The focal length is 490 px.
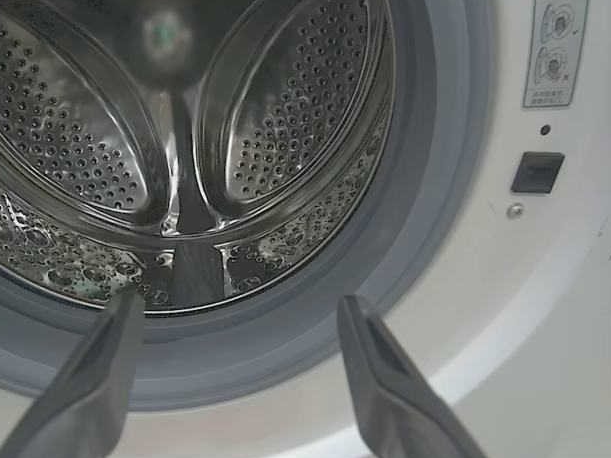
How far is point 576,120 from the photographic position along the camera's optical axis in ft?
0.755

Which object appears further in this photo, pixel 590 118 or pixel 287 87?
pixel 287 87

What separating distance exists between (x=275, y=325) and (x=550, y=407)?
0.632 ft

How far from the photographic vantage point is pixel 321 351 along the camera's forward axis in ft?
0.944

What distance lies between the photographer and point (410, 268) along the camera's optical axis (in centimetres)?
26.9

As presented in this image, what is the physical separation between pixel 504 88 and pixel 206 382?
223 millimetres

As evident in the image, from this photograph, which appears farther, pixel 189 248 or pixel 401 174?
pixel 189 248

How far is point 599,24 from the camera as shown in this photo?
0.207m

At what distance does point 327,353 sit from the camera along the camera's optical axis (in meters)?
0.289

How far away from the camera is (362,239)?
0.259 metres

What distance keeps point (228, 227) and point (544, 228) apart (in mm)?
434

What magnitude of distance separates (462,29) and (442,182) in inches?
2.71

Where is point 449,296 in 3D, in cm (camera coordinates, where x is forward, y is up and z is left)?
(27.9, -3.7, -7.9)

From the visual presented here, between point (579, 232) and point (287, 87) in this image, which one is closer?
point (579, 232)

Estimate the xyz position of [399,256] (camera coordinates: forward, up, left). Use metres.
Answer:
(0.264, -0.015, -0.049)

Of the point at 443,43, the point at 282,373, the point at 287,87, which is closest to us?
the point at 443,43

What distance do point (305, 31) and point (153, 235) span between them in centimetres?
29.9

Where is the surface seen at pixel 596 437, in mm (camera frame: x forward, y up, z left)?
(745, -309, -429)

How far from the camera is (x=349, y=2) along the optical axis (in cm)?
52.8

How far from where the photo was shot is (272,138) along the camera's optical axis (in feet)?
1.965

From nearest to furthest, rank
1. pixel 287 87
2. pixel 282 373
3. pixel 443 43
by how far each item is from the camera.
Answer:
pixel 443 43 < pixel 282 373 < pixel 287 87

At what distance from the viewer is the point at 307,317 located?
0.931 ft

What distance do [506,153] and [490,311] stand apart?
90 millimetres
